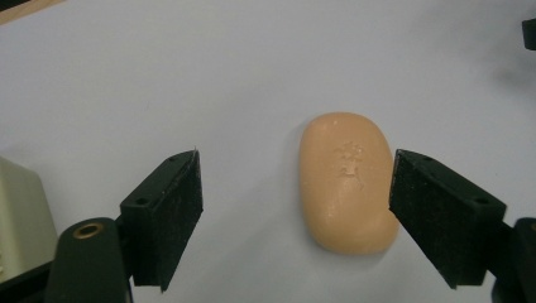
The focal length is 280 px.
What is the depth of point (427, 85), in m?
0.223
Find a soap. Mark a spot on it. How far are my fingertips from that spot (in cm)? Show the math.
Where the fingertips would meet: pixel (291, 169), depth: about 11.4 cm
Soap: pixel (348, 179), depth: about 15.4 cm
Ahead = object depth - fingertip depth = 15.4 - 11.4 = 4.0 cm
Right of the fingertips: about 3.5 cm
Down from the fingertips: about 0.8 cm
Straight-line distance = sqrt(ahead^2 + right^2 + down^2) = sqrt(4.0^2 + 3.5^2 + 0.8^2) = 5.4 cm
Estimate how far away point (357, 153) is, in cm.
16.4
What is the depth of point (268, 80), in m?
0.228
